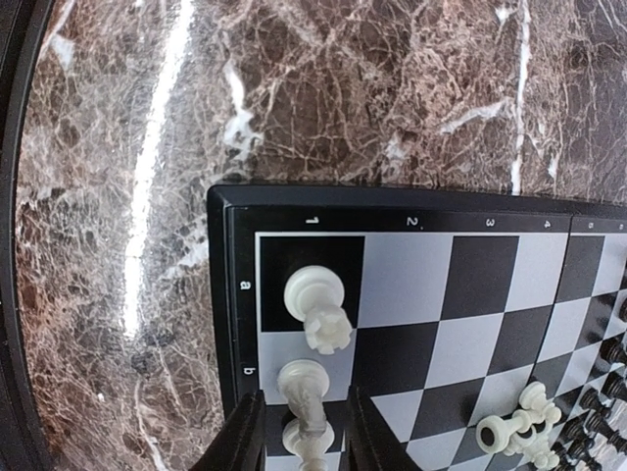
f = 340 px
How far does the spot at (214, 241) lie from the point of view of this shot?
96 mm

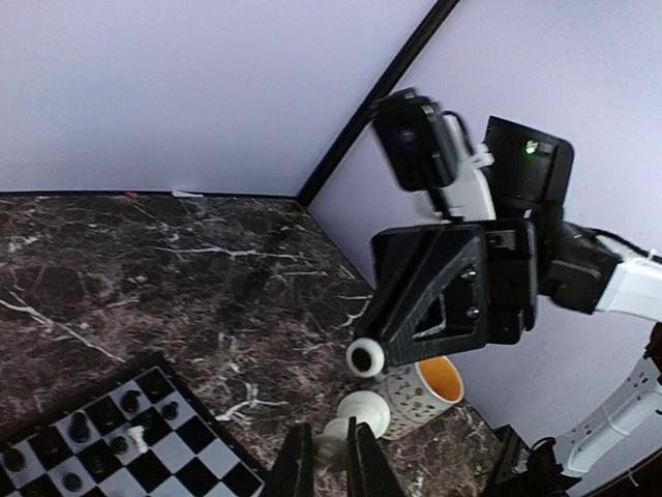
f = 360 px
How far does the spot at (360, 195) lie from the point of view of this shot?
821 mm

